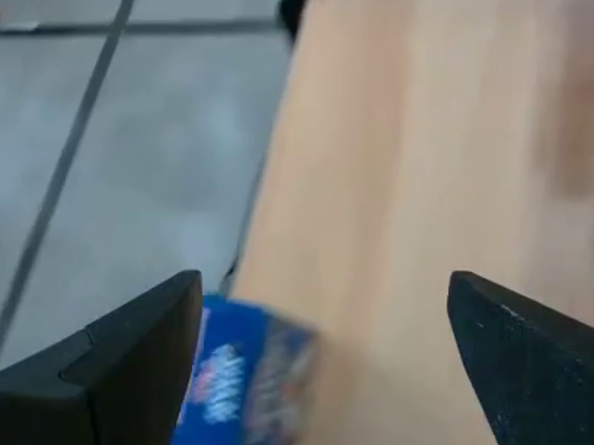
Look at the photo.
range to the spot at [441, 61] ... 37 cm
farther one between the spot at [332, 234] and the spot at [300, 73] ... the spot at [300, 73]
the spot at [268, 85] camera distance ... 167 cm
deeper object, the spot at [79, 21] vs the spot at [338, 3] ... the spot at [79, 21]
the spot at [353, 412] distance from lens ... 31 cm
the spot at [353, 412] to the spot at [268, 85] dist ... 151 cm
